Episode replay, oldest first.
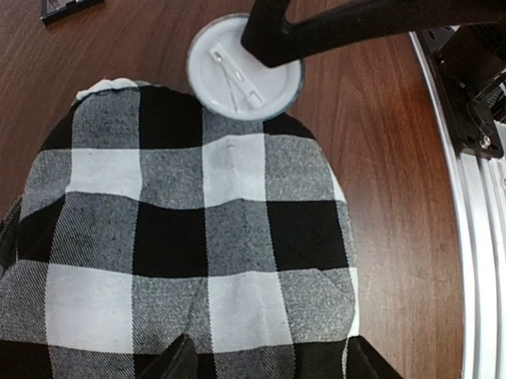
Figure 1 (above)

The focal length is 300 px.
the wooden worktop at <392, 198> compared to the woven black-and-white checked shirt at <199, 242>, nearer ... woven black-and-white checked shirt
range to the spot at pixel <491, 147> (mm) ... 222
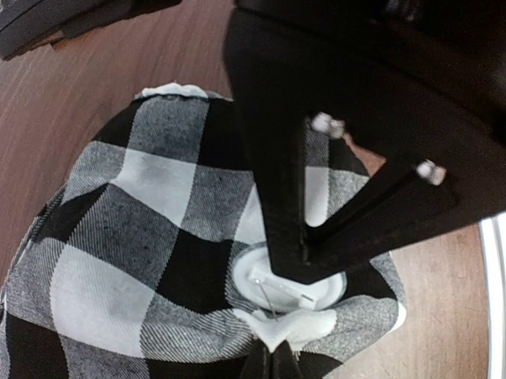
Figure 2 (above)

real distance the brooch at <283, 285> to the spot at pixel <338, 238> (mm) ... 31
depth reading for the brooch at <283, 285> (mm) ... 100
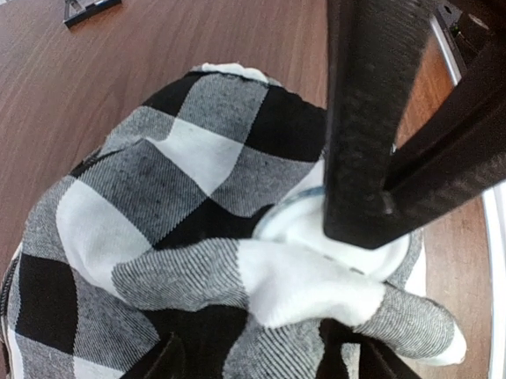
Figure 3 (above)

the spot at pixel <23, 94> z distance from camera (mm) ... 223
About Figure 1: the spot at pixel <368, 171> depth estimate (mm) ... 200
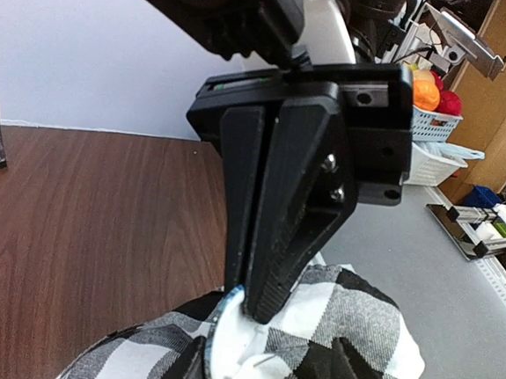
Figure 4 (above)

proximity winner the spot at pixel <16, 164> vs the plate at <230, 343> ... plate at <230, 343>
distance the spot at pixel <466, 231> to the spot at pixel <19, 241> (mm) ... 790
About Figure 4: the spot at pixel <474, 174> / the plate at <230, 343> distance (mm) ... 2716
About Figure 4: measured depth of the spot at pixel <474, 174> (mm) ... 2031
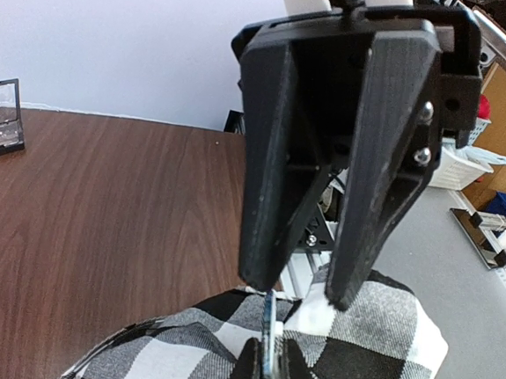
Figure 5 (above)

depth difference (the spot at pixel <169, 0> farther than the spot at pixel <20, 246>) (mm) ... 152
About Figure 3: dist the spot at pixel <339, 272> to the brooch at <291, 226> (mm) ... 15
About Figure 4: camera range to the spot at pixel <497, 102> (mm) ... 1799
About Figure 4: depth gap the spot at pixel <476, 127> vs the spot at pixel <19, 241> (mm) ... 1784
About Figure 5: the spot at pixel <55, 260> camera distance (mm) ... 234
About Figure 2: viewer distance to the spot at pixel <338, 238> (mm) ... 81
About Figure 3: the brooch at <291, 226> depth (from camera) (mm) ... 66
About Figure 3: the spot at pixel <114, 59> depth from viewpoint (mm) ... 228
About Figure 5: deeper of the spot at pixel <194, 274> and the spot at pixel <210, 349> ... spot at pixel <194, 274>
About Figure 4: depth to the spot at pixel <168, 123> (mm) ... 518
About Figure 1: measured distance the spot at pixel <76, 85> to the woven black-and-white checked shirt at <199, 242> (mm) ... 167
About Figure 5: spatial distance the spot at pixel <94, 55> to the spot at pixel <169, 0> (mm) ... 152
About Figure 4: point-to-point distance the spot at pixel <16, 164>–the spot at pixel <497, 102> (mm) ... 2852
